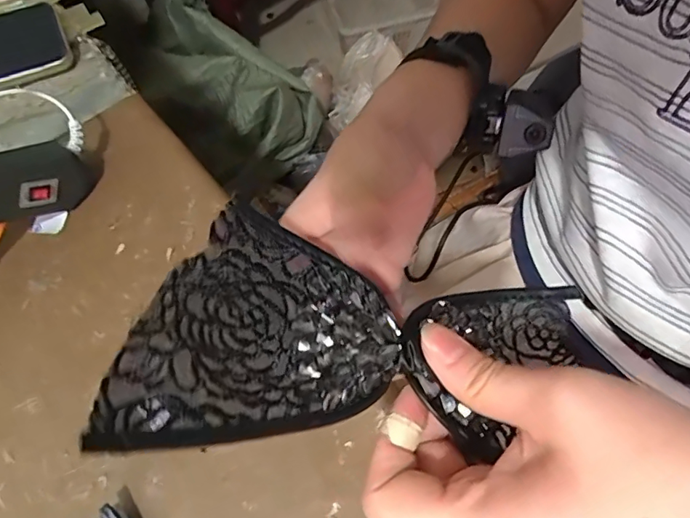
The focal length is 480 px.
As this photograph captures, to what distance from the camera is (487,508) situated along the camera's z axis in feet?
0.485

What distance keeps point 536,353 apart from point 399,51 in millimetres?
1267

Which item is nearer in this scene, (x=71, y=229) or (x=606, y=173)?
(x=606, y=173)

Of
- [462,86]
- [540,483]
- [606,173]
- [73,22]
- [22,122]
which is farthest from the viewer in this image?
[73,22]

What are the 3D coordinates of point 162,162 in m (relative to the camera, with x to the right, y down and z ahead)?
(-0.143, -0.075, 0.377)

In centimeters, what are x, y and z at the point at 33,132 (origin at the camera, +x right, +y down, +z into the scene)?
(-26.4, -10.7, 40.8)

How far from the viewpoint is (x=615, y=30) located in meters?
0.256

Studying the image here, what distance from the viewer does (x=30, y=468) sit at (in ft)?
0.905

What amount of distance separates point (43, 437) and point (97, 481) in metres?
0.043

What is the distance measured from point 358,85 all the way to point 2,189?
40.38 inches

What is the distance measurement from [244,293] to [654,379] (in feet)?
0.972

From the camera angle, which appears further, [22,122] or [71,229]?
[22,122]

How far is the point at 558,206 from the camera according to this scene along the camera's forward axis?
38.5 cm

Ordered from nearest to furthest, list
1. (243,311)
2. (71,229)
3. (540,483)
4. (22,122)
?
(540,483)
(243,311)
(71,229)
(22,122)

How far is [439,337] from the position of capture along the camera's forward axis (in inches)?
7.41

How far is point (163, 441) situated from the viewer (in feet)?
0.480

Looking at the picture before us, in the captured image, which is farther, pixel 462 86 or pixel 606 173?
pixel 606 173

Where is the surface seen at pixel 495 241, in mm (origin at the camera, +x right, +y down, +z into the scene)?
(141, -17, 450)

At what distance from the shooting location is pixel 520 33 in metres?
0.361

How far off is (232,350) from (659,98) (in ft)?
0.794

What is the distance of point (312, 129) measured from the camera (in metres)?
1.112

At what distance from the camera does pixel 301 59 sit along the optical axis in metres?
1.504

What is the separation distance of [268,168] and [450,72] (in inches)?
32.57
